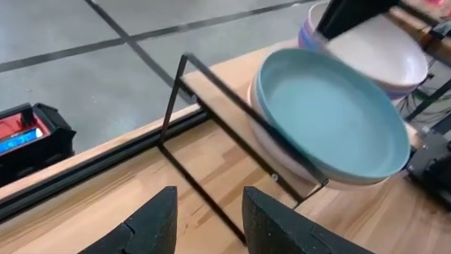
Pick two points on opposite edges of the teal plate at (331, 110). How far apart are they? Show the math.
Actual size: about 18.3 cm
Edge pixels: (268, 56), (398, 170)
Size in pixels = sqrt((398 - 268)^2 + (170 - 56)^2) = 173 px
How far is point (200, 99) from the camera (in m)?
0.345
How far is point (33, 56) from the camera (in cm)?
180.3
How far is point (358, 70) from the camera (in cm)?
38.2
